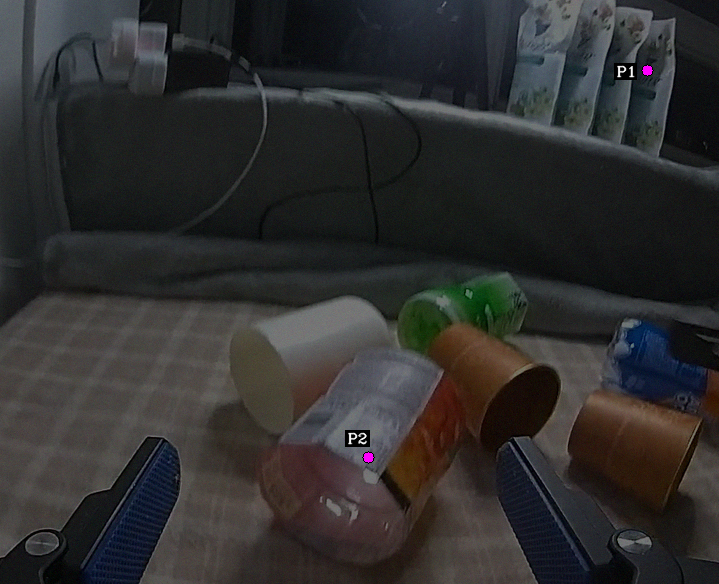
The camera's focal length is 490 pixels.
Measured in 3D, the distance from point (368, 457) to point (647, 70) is 0.720 m.
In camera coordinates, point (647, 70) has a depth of 0.598 m.
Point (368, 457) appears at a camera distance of 0.199 m.
